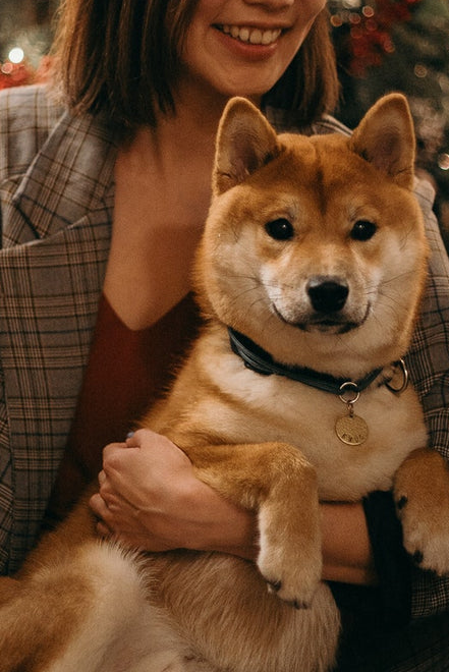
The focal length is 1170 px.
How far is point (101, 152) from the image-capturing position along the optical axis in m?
1.79

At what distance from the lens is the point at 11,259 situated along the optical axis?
170cm

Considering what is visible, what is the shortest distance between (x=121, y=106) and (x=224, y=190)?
244 mm

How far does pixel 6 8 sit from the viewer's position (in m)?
2.70

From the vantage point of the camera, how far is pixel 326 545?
1.58 m

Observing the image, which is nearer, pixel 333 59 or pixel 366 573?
pixel 366 573

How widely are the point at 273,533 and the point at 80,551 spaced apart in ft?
0.98

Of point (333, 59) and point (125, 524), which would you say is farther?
point (333, 59)

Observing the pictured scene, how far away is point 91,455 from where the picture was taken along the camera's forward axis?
180cm

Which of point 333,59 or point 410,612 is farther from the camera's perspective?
point 333,59

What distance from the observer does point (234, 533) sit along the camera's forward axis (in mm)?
1588

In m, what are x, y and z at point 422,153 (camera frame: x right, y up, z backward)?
(0.47, 0.44, -2.79)

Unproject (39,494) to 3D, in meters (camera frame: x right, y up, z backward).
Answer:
(-0.27, -0.23, -1.71)

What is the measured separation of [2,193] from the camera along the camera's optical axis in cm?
175

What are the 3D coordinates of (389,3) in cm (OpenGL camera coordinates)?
(37, 75, -264)

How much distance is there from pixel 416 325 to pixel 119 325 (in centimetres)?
45

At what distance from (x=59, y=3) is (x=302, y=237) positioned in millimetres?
1375

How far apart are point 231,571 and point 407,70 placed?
1535 mm

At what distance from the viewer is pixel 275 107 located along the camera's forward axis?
76.8 inches

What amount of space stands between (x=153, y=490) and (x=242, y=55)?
66cm

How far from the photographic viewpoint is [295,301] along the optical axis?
151 centimetres
